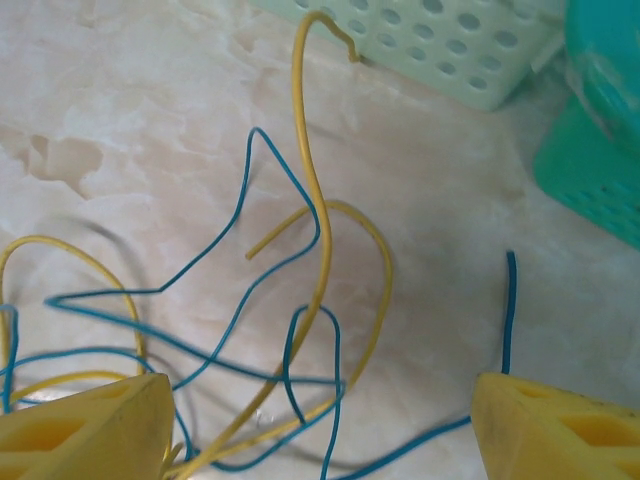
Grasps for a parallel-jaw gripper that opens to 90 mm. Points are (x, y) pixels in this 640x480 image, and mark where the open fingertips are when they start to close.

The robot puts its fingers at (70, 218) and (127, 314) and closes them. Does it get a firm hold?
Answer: No

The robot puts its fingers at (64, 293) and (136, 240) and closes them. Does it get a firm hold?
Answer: Yes

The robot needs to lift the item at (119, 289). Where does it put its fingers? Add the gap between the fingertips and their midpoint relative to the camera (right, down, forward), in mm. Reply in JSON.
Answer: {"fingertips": [[87, 288], [116, 244]], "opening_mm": 23, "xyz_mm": [-100, 10, 179]}

